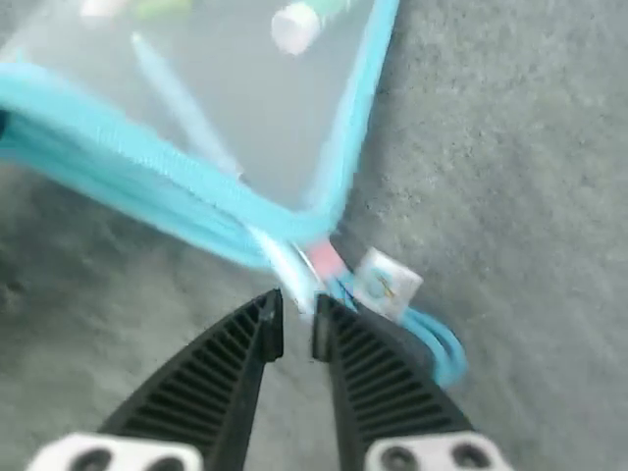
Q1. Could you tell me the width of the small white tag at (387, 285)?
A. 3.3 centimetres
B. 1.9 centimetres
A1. A.

